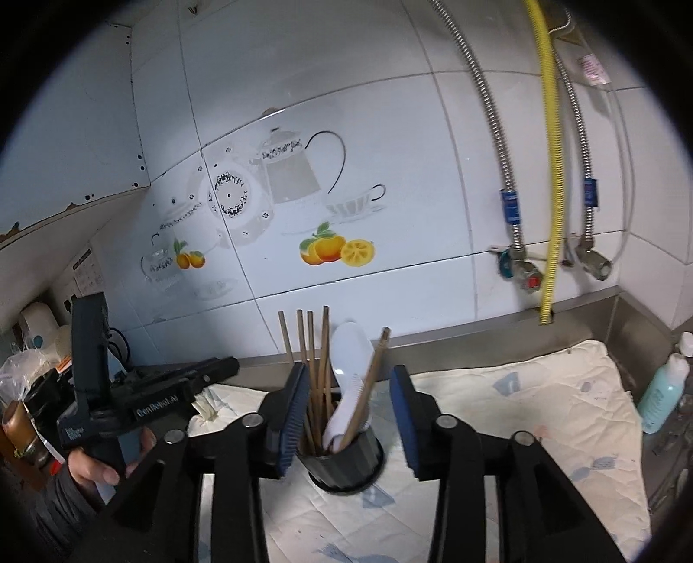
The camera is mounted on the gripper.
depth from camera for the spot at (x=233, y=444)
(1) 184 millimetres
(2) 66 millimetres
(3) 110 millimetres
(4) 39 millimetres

(2) 66 millimetres

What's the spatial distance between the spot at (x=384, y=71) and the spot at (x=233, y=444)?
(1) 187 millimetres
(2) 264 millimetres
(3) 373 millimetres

(3) 373 millimetres

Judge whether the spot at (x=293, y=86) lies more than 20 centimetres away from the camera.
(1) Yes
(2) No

(1) Yes

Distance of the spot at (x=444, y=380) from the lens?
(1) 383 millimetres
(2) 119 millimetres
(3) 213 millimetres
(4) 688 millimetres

(1) 383 millimetres

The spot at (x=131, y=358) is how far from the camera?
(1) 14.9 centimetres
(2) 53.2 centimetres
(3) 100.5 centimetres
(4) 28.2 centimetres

(2) 53.2 centimetres

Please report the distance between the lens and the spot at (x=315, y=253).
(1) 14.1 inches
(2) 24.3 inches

(1) 14.1 inches

